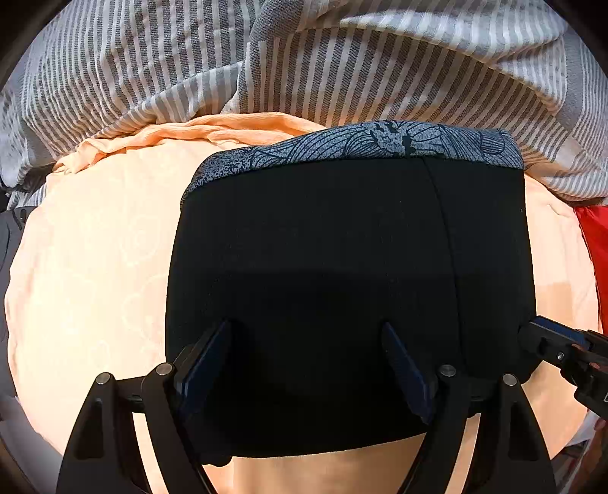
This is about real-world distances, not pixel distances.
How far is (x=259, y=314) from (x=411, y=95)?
221mm

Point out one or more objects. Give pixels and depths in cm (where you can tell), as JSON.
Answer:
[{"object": "striped grey-and-white duvet", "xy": [304, 57], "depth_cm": 14.9}, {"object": "peach bed sheet", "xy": [95, 266]}, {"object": "patterned blue-grey band", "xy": [380, 144]}, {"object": "pants", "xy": [342, 266], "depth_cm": 11.3}]

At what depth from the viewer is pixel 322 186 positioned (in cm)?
12.4

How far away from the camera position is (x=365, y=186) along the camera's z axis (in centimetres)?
12.1

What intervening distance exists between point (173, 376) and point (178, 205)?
16.7 centimetres

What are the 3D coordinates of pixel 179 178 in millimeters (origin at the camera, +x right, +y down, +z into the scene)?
(-123, -79, 195)

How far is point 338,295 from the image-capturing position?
110 millimetres

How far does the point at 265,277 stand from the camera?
4.56 inches

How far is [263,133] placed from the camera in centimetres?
21.3

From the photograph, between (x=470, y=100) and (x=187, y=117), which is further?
(x=187, y=117)

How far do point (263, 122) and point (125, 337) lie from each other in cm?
23.7

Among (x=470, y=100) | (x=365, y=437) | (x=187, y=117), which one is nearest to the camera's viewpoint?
(x=365, y=437)

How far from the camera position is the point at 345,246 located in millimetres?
115

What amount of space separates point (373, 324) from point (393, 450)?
12.2cm

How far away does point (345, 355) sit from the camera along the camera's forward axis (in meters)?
0.102

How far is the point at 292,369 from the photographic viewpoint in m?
0.102

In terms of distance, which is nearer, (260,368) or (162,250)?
(260,368)

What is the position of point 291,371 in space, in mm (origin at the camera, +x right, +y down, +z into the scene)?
(-7, 53, 102)
